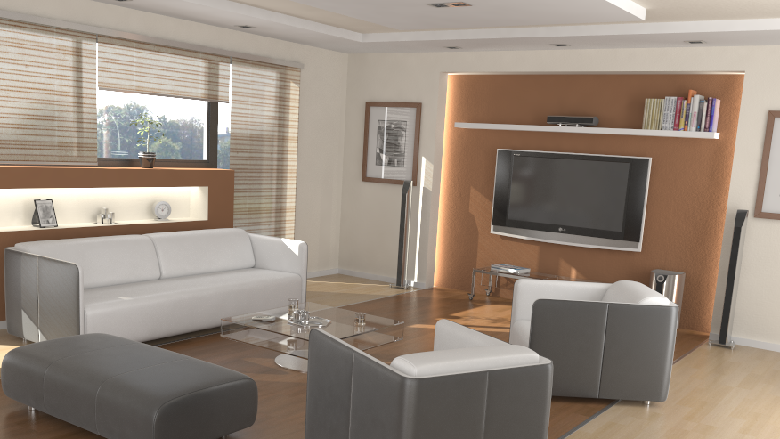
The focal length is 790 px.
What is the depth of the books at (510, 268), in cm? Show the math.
Endpoints: (490, 265), (529, 271)
Real span ≈ 39.9 cm
Span in pixels = √((529 - 490)² + (271 - 265)²) = 39 px
Depth = focal length × real span / span in pixels = 790 × 39.9 / 39 = 808.2 cm
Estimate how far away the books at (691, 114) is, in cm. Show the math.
Endpoints: (695, 94), (689, 129)
Real span ≈ 31.4 cm
Span in pixels = √((695 - 689)² + (129 - 94)²) = 36 px
Depth = focal length × real span / span in pixels = 790 × 31.4 / 36 = 689.1 cm
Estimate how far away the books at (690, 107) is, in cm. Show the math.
Endpoints: (692, 89), (687, 131)
Real span ≈ 37.0 cm
Span in pixels = √((692 - 687)² + (131 - 89)²) = 42 px
Depth = focal length × real span / span in pixels = 790 × 37.0 / 42 = 696.0 cm
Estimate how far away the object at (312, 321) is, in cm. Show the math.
Endpoints: (288, 318), (330, 323)
Real span ≈ 28.7 cm
Span in pixels = √((330 - 288)² + (323 - 318)²) = 42 px
Depth = focal length × real span / span in pixels = 790 × 28.7 / 42 = 539.8 cm
